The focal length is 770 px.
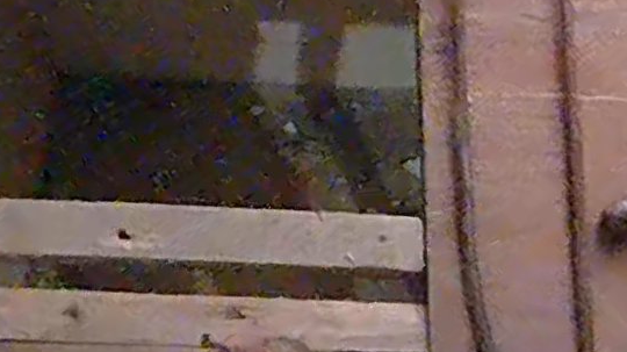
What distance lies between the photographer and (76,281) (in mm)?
545

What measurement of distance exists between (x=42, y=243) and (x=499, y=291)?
0.329 m

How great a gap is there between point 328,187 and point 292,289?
0.260 ft

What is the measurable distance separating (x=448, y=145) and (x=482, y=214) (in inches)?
2.19

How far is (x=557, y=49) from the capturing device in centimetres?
59.7

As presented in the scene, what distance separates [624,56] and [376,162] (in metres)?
0.212

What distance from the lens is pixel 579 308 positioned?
0.537 metres

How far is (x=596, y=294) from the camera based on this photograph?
53.8cm

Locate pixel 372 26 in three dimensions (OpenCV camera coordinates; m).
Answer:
(0.047, -0.120, 0.610)

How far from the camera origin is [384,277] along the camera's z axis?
0.548 m

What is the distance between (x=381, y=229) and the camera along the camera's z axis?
55.8 cm

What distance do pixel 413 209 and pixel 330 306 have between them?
0.300ft

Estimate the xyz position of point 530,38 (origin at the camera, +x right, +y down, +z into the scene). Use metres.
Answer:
(0.169, -0.107, 0.598)

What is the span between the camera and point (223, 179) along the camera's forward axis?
0.575m

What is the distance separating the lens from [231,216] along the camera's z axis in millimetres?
561

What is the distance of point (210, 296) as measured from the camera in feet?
1.780

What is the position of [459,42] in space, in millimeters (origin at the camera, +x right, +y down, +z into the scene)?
(114, -105, 598)

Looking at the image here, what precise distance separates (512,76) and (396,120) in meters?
0.098
